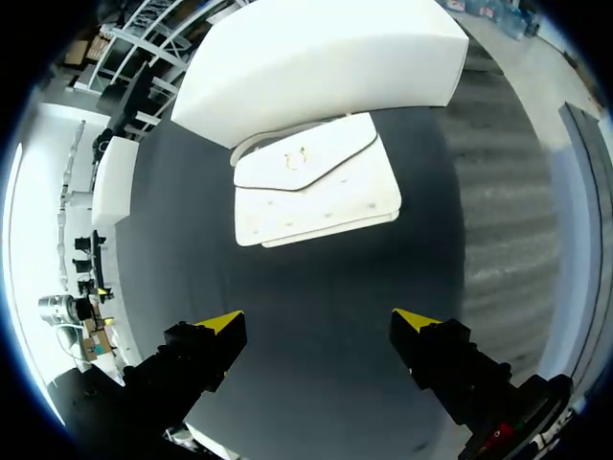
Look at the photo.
- i need the depth for the point at <337, 400>
Roughly is fine.
- 0.26 m
- Seen from the camera, which is farther off, the point at <238, 186> or the point at <174, 235>?
- the point at <174, 235>
- how far away is the point at <472, 227> from the white handbag at <316, 187>
Roughly is fine.
- 0.21 m
- How far off is the white handbag at <316, 187> from whoever took this picture? Roughly is fine.
- 0.21 m
- How far is the point at <461, 242> to the point at <305, 87>? Roughly is fine.
- 0.28 m
- What depth would a depth sensor at the camera report for the point at <472, 227>? Roughly is fine.
- 0.21 m
- How far away does the point at <461, 242> sit from the point where this was shot? Roughly is fine.
- 0.21 m
